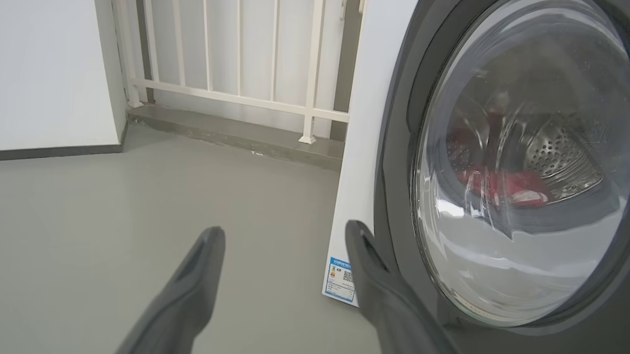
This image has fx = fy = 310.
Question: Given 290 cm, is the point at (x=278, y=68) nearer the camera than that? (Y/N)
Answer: Y

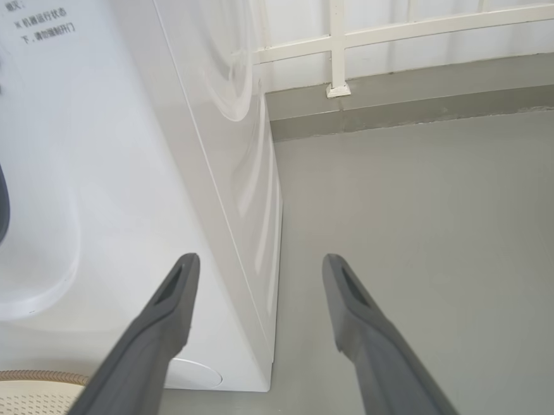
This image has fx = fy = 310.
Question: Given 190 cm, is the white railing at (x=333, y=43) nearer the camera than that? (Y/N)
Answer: Y

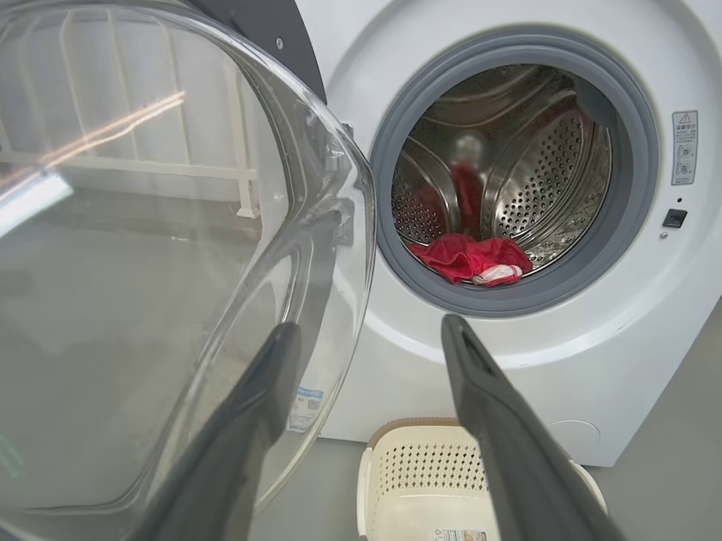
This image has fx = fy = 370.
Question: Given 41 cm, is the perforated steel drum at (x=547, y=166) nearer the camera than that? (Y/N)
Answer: N

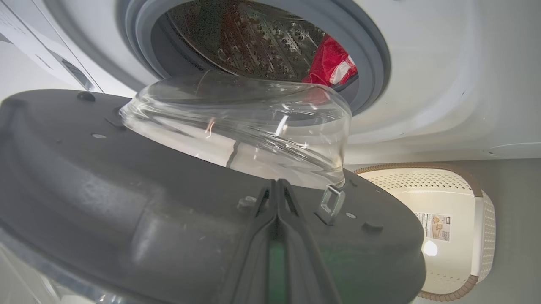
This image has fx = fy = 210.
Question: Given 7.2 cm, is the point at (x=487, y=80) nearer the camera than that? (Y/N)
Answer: N

